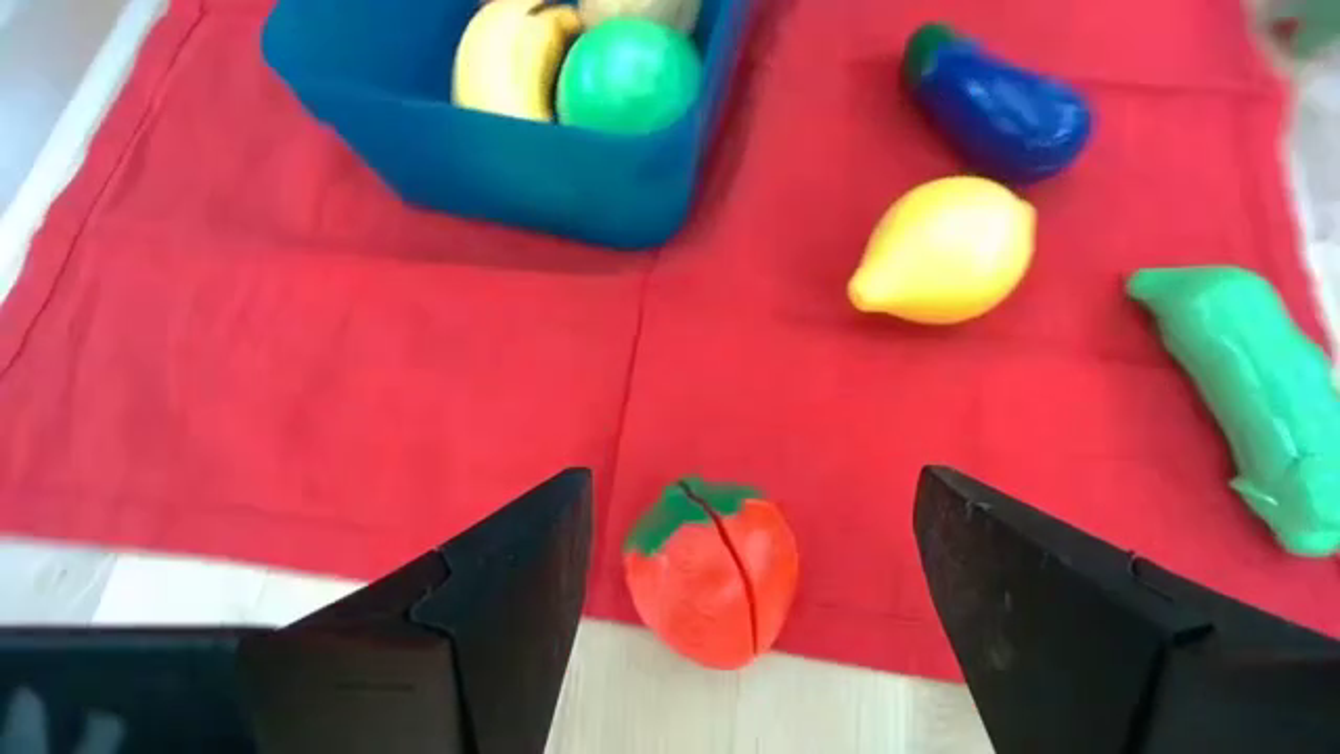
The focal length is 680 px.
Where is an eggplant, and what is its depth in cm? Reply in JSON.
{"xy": [1001, 109], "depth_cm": 22.3}
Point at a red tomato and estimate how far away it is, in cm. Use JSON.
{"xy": [712, 570], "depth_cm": 14.9}
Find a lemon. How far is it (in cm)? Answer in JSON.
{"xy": [945, 248], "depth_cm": 19.1}
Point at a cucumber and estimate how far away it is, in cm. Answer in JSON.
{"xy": [1246, 398], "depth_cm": 19.3}
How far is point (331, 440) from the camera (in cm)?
19.9
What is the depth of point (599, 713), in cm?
17.1
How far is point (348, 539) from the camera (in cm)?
19.0
